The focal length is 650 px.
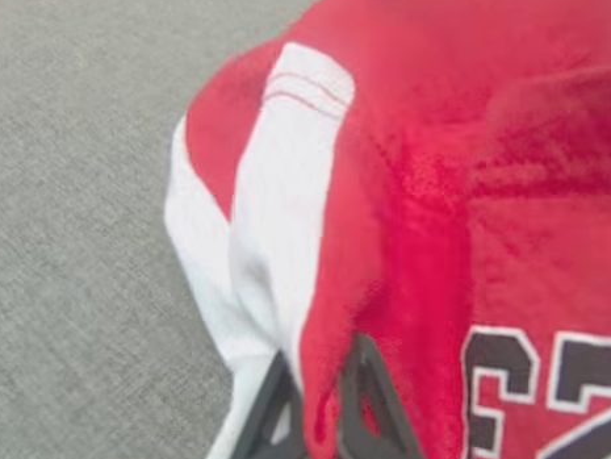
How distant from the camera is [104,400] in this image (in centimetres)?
14.8

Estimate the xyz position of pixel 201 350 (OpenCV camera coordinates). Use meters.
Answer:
(-0.025, 0.029, 0.154)

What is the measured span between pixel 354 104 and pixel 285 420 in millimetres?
69

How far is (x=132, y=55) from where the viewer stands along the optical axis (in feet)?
0.855

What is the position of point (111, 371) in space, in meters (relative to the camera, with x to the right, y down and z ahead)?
(-0.047, 0.034, 0.153)

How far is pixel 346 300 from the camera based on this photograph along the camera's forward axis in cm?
10.1

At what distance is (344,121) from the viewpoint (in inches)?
5.02

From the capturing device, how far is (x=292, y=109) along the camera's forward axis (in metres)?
0.128

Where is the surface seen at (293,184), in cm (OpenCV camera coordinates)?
(-0.2, -0.8, 11.5)

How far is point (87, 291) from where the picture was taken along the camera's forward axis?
172 millimetres

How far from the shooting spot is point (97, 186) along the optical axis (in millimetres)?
203

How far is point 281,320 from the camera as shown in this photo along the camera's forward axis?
9.6cm

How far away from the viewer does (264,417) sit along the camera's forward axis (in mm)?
83
